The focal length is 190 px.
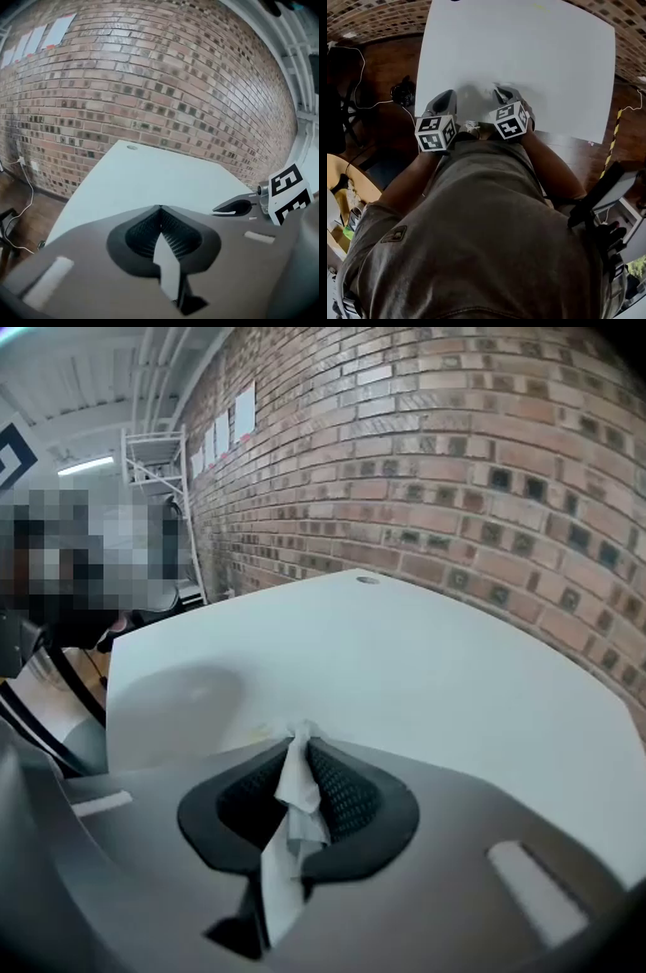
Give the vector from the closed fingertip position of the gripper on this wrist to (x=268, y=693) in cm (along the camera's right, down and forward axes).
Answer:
(-2.8, -1.2, 5.0)

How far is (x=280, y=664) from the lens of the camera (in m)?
0.19

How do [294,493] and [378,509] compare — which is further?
[294,493]

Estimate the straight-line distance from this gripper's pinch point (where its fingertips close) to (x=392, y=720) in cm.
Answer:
8.3

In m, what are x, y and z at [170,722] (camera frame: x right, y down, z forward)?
(-0.121, 0.060, 0.121)

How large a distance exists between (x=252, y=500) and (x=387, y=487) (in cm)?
71.1

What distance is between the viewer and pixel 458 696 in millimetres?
169

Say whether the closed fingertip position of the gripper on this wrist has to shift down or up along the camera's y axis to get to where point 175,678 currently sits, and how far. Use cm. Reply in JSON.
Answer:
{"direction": "up", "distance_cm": 2.1}

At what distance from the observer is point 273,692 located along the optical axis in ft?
0.52

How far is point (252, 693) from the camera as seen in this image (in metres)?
0.15

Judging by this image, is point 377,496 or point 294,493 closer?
point 377,496

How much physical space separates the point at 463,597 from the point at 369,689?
40.6 cm

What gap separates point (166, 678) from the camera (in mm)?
154

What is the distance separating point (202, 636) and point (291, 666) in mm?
129

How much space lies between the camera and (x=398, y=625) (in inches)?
10.74

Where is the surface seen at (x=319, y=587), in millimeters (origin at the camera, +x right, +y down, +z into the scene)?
(-5, -128, 379)

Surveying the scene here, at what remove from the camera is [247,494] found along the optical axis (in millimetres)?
761

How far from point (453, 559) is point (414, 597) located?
15.0cm

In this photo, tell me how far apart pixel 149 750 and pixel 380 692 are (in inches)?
7.69

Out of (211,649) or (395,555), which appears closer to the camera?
(211,649)

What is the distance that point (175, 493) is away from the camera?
1.32 m

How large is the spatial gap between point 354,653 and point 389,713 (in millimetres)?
80

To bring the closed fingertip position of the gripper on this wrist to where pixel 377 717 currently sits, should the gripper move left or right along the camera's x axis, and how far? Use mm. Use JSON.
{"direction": "right", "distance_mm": 61}

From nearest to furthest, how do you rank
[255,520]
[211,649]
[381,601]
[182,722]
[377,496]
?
[182,722] < [211,649] < [381,601] < [377,496] < [255,520]

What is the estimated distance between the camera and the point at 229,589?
4.470 feet

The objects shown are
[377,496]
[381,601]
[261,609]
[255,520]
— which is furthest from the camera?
[255,520]

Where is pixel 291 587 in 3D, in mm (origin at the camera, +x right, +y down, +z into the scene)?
(-62, -127, 371)
